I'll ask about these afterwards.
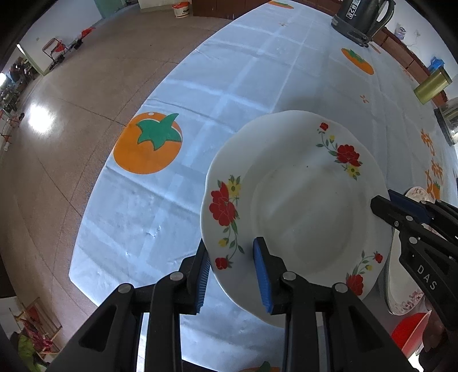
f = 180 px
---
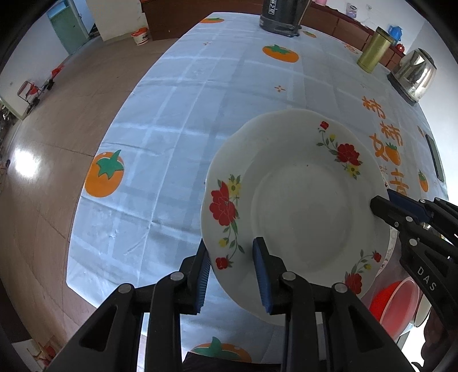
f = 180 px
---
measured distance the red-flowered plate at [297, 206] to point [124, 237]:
21.6 centimeters
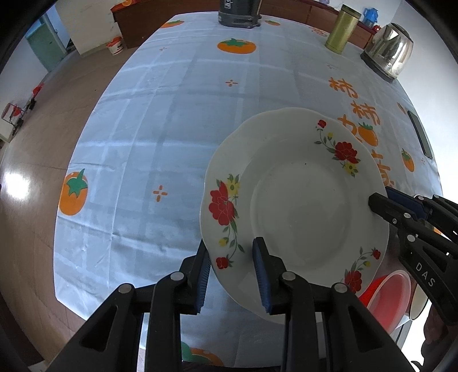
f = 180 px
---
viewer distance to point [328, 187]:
14.4 centimeters
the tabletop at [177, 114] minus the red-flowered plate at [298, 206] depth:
10.1 centimeters
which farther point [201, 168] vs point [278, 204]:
point [201, 168]
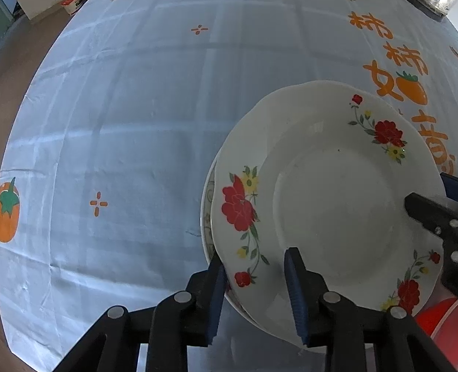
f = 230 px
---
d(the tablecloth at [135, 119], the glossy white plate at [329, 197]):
18.0 centimeters
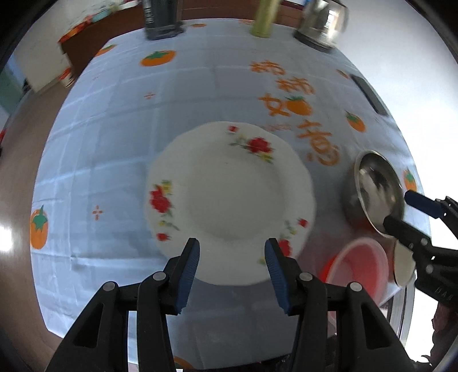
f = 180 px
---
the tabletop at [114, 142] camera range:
22.7 centimeters
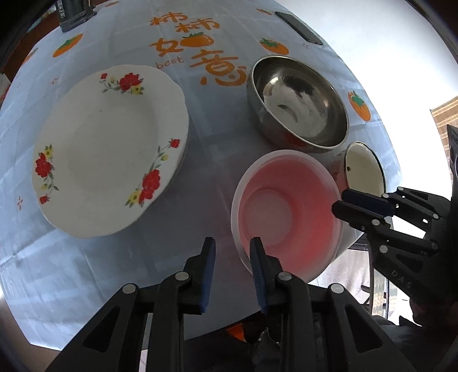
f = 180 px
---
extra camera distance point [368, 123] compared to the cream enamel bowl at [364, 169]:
7.9 centimeters
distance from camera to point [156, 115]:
14.6 centimeters
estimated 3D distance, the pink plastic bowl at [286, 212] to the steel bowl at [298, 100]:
14.5 centimeters
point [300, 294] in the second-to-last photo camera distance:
6.6 centimeters
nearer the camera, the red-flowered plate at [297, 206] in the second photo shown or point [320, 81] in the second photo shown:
the red-flowered plate at [297, 206] in the second photo shown
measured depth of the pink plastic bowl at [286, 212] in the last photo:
19.5 centimeters
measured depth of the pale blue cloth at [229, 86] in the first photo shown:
18.9 centimeters
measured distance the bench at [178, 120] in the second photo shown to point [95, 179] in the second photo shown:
16.9 centimeters
